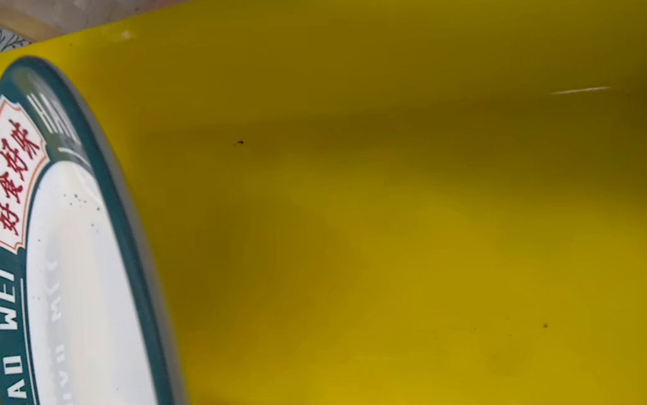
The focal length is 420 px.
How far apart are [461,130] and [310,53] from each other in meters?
0.082

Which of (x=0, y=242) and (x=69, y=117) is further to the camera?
(x=0, y=242)

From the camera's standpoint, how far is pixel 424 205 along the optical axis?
216 mm

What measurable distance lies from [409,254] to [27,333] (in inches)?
7.12

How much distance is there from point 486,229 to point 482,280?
0.81 inches

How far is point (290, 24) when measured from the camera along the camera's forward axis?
15.2cm

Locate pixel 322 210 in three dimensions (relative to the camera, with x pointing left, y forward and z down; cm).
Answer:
(0.3, 22.5, 0.4)

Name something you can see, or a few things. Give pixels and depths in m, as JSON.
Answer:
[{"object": "green-rimmed lettered plate", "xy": [93, 345], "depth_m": 0.140}, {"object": "bin floor", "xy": [474, 278], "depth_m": 0.208}]

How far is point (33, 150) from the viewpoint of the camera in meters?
0.133

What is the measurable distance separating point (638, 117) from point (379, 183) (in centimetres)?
9.3

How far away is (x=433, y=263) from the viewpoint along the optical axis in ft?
0.696

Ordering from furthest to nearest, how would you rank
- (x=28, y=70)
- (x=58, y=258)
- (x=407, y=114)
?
(x=407, y=114) → (x=58, y=258) → (x=28, y=70)

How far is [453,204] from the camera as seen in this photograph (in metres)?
0.214

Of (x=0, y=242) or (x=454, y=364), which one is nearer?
(x=0, y=242)

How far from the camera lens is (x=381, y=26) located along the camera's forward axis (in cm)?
15.6

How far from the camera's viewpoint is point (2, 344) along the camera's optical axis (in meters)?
0.164

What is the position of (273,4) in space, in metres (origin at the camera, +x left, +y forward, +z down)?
(0.018, 0.146, -0.060)

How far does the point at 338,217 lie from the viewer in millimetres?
223
